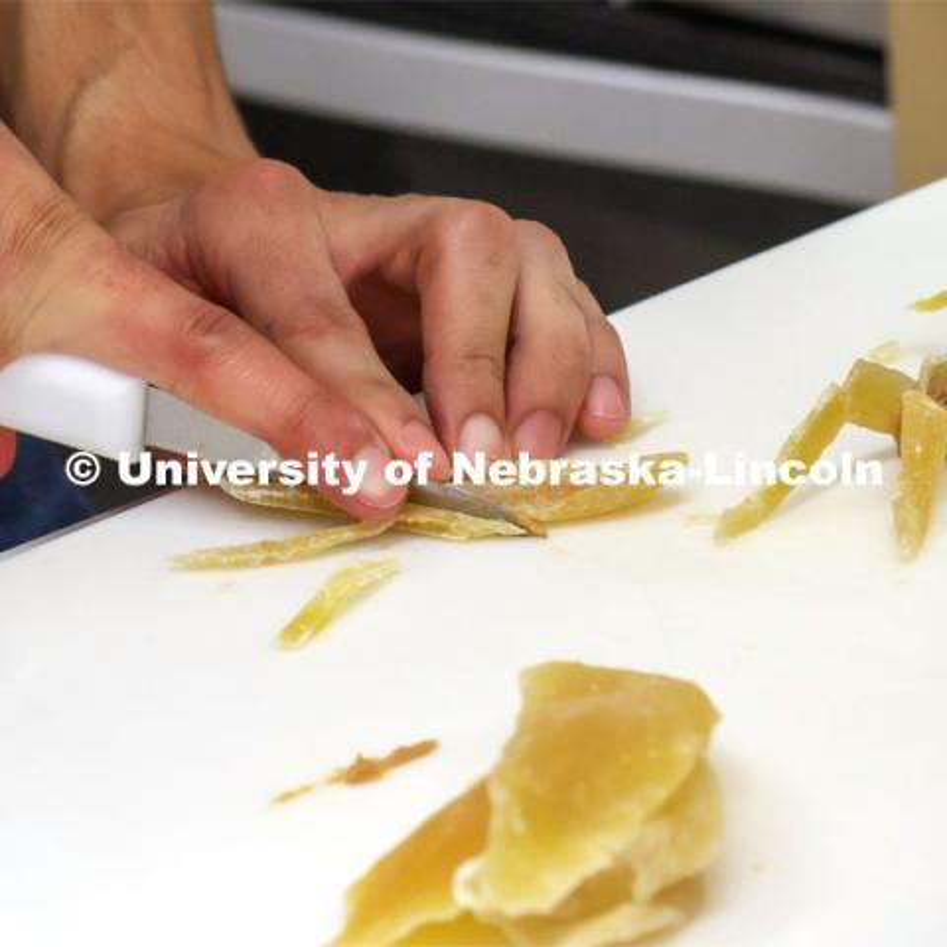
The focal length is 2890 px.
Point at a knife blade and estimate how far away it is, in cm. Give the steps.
Pixel: (243, 446)
Edges: (145, 415), (543, 533)
Size in the image = √((543 - 145)² + (533 - 415)²) = 415 px
Physical size ≈ 8.0 cm
Distance from the camera = focal length · physical size / size in the image = 2890 · 8.0 / 415 = 55.7 cm
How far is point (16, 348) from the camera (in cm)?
56.6
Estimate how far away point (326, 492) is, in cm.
55.0
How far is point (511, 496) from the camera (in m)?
0.551
